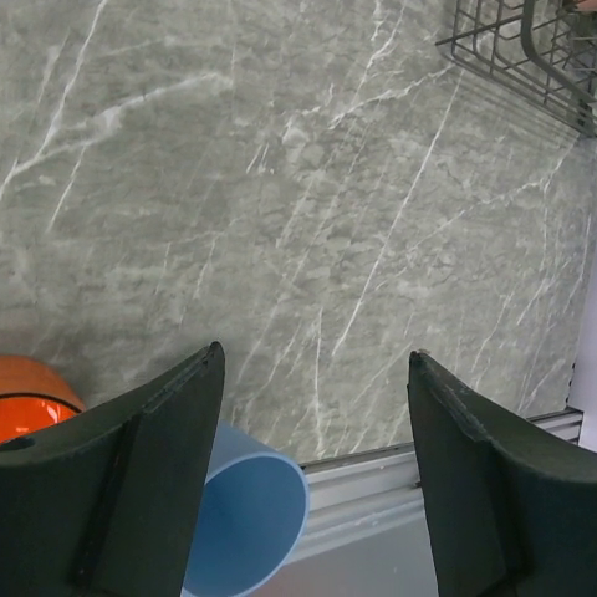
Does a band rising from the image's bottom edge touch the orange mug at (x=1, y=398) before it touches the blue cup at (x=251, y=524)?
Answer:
No.
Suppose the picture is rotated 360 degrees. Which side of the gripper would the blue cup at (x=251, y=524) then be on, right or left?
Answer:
Left.
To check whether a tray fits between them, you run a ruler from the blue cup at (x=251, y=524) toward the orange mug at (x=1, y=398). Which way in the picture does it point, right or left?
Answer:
Left.
